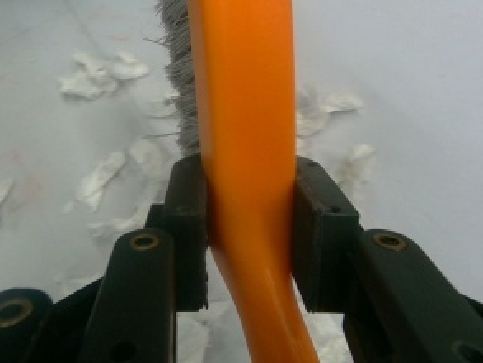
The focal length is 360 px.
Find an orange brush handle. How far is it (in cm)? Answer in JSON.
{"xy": [239, 12], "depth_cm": 7.9}
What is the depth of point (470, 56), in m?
0.26
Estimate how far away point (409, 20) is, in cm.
28.2
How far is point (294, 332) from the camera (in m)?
0.09
